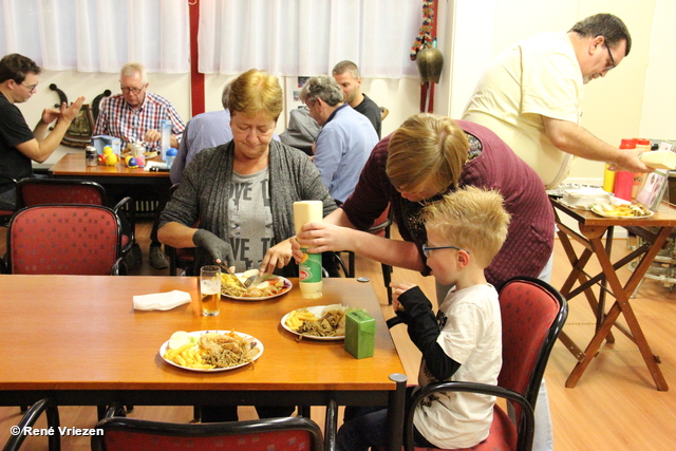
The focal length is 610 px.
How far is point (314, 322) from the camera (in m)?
1.671
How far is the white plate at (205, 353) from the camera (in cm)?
150.3
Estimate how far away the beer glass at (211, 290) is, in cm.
176.4
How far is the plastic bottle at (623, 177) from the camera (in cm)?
326.0
